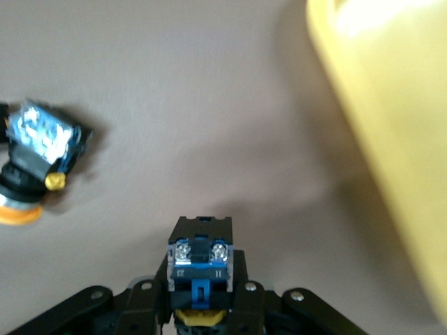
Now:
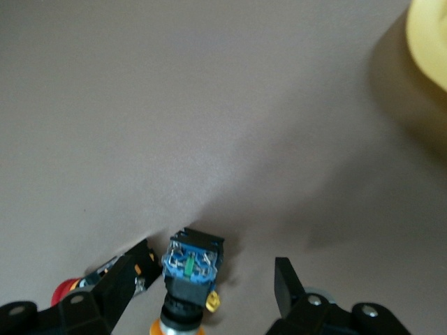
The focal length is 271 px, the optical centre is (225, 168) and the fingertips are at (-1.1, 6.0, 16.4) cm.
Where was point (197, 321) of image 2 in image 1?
[34, 196]
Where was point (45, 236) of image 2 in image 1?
out of view
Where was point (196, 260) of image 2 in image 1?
[48, 131]
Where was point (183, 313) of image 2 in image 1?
[17, 180]
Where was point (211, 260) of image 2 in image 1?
[67, 136]
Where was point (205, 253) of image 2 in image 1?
[61, 127]
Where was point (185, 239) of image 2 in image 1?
[46, 109]
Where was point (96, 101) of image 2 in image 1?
out of view
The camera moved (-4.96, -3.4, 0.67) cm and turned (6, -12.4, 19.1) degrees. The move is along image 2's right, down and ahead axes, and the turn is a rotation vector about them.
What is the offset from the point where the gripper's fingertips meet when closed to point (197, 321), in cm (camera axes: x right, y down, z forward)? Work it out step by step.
Match in image 1: (34, 196)
Lens distortion: small
Without the rotation = (34, 196) rotated by (-6, 12.4, -19.1) degrees = (128, 267)
Disparity in x = 128 - 197 = -69 px
Pixels from centre = 128 - 225 = -97 px
Depth = (focal length * move right - pixels from centre * move ahead) / disparity = (271 * (-4.96) - (-97) * 0.67) / (-69) = (-1344.16 - (-64.99)) / (-69) = -1279.17 / (-69) = 18.5 cm
Right of the camera = (x - centre x) * depth / focal length = (197 - 225) * 18.5 / 271 = -1.9 cm
Down from the camera = (y - centre y) * depth / focal length = (321 - 168) * 18.5 / 271 = 10.4 cm
From the fingertips = (right, down, depth) - fingertips = (-1.9, 10.4, 18.5) - (-1.1, 6.0, 16.4) = (-0.8, 4.4, 2.1) cm
Would the fingertips close on that exact spot? no
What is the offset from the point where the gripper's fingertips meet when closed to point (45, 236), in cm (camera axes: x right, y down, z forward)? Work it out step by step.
Match in image 1: out of view, so can't triangulate
Depth: about 22.9 cm
Right of the camera: about -15.4 cm
Down from the camera: about 5.8 cm
From the fingertips = (right, down, depth) - fingertips = (-15.4, 5.8, 22.9) - (-1.1, 6.0, 16.4) = (-14.3, -0.2, 6.5) cm
Would the fingertips close on that exact spot? no
